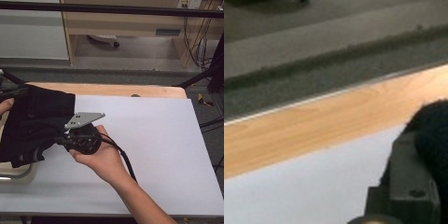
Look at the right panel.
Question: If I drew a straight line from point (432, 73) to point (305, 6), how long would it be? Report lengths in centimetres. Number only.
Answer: 135.5

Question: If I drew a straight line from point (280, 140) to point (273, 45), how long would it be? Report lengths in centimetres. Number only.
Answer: 120.2

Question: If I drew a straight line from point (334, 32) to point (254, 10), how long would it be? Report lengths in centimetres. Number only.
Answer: 37.4

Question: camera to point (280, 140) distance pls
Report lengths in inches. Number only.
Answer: 19.0

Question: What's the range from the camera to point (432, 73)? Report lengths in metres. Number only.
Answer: 0.551

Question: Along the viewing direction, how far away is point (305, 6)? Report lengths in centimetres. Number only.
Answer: 182.1

